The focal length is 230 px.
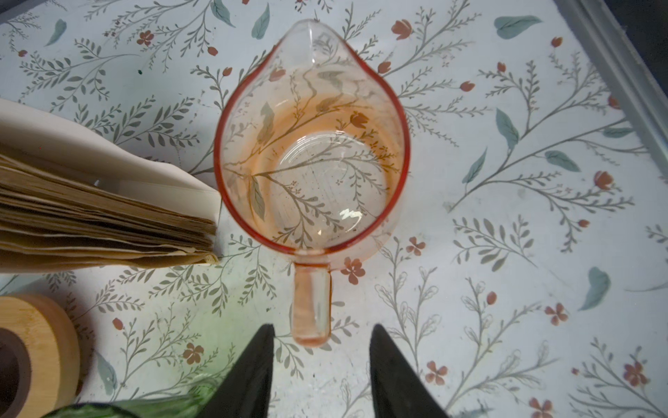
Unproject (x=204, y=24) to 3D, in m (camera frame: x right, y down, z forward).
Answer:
(-0.102, -0.145, 0.203)

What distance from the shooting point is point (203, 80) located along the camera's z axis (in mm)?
196

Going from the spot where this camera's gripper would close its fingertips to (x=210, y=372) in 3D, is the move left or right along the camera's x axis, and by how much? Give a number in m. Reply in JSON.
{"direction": "left", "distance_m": 0.078}

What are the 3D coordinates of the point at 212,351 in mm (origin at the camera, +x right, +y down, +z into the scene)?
(-78, 99, 168)

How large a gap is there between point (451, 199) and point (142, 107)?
0.841ft

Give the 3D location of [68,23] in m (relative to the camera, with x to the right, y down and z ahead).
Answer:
(-0.237, -0.158, 0.218)

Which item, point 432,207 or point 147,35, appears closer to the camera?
point 432,207

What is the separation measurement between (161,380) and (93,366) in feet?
0.19

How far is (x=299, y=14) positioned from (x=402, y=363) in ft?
0.77

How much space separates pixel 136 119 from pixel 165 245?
0.13 m

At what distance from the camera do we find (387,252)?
164mm

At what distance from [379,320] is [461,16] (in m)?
0.22

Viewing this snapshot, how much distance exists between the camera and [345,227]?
0.17 metres

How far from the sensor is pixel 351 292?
0.535 feet

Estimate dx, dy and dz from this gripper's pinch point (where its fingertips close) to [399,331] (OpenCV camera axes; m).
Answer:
(0.053, 0.030, 0.063)

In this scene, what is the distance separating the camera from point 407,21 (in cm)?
18.4

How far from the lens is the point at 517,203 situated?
159 millimetres

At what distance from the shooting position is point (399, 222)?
16.5 centimetres

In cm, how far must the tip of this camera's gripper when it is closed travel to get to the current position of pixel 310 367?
8.5

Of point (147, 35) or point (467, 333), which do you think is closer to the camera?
point (467, 333)

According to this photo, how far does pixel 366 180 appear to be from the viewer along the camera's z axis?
6.76 inches

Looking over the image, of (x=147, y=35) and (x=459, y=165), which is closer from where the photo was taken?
(x=459, y=165)

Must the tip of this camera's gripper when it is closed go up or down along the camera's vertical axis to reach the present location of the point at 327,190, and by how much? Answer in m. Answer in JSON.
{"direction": "up", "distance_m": 0.059}

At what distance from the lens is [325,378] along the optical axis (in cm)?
15.8

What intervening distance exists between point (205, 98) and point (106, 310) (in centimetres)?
17.3
